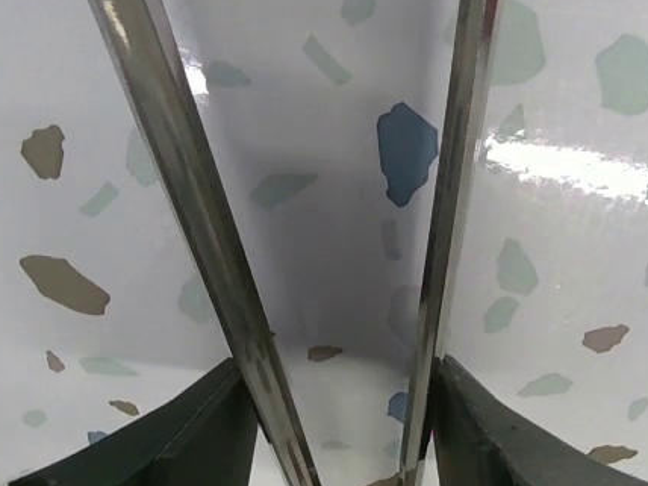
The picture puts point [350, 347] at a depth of 146 mm.
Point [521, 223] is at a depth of 126 mm.
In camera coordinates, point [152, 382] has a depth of 157 mm.
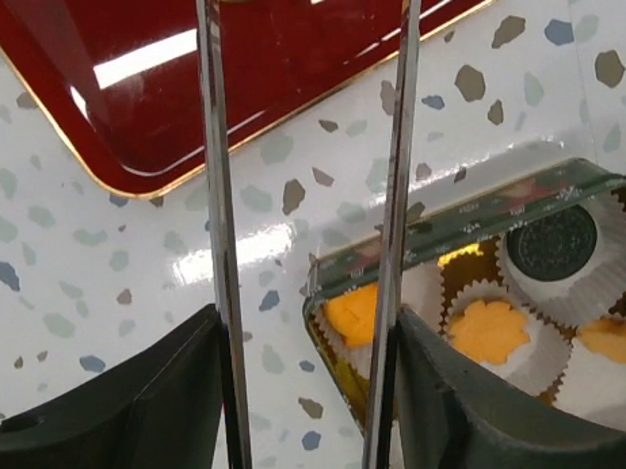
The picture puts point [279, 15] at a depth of 258 mm.
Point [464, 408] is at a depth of 77 mm.
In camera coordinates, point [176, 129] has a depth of 279 mm.
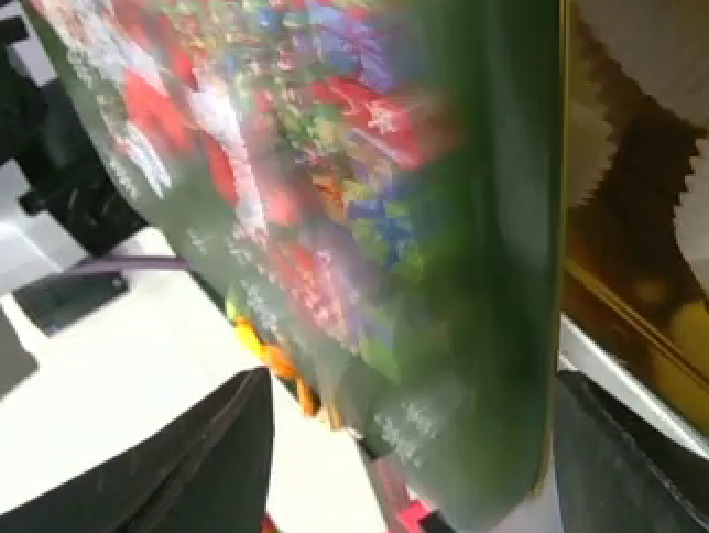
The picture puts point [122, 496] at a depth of 90 mm.
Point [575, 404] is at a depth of 122 mm.
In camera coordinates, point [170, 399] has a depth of 2964 mm.
